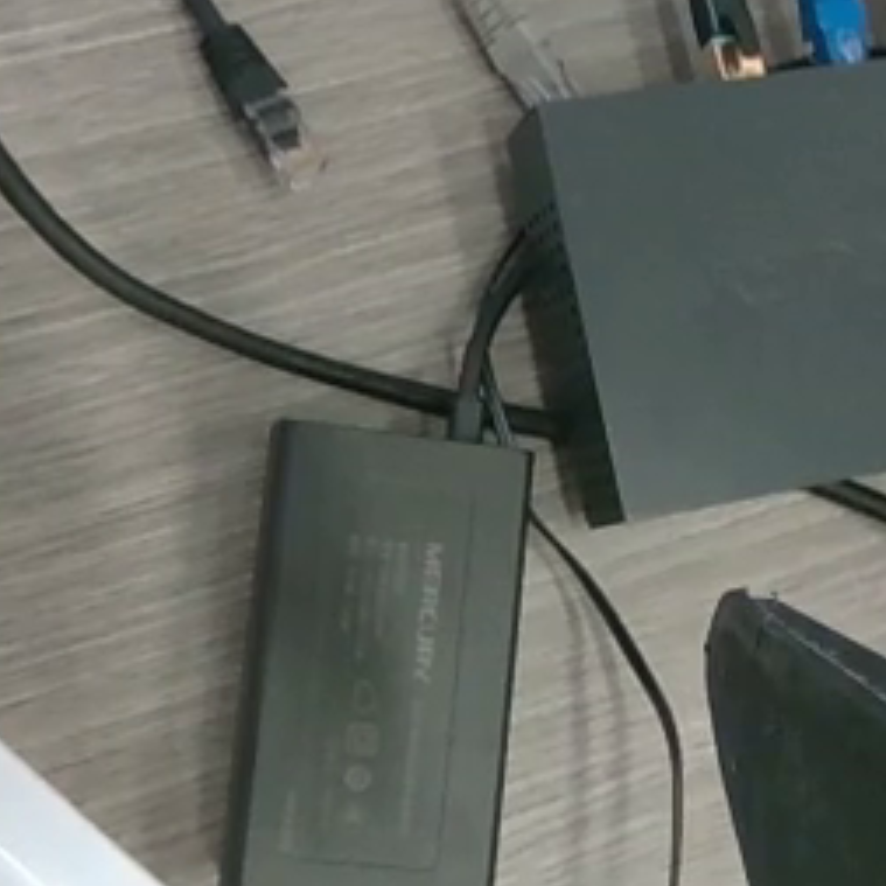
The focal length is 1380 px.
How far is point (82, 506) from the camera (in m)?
0.33
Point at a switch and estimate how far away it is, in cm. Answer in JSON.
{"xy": [849, 274], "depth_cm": 32.7}
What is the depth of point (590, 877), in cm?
33.5
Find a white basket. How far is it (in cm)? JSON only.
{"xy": [12, 859], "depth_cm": 21.4}
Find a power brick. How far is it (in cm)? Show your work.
Location: (383, 667)
Edge pixels: (248, 663), (513, 688)
Size in pixels = √((513 - 248)² + (688 - 663)²) = 266 px
True size ≈ 5.8 cm
Depth = focal length × true size / size in pixels = 1380 × 5.8 / 266 = 30.1 cm
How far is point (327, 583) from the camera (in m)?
0.30
